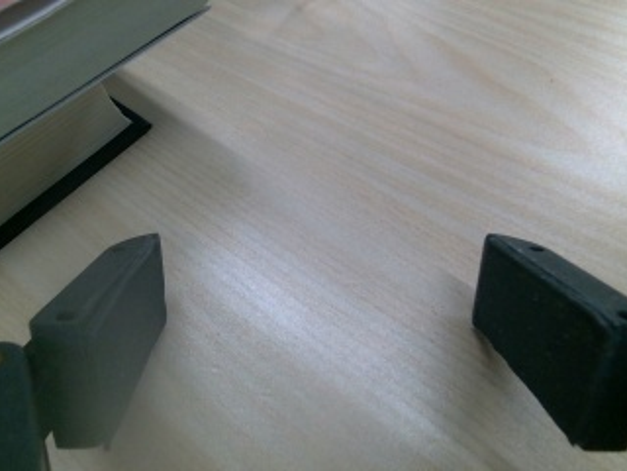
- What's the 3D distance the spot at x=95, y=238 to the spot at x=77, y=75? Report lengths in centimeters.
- 4.5 cm
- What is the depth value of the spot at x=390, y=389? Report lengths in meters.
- 0.098 m
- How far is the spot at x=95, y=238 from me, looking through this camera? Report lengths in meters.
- 0.111 m
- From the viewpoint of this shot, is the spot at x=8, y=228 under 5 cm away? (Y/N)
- N
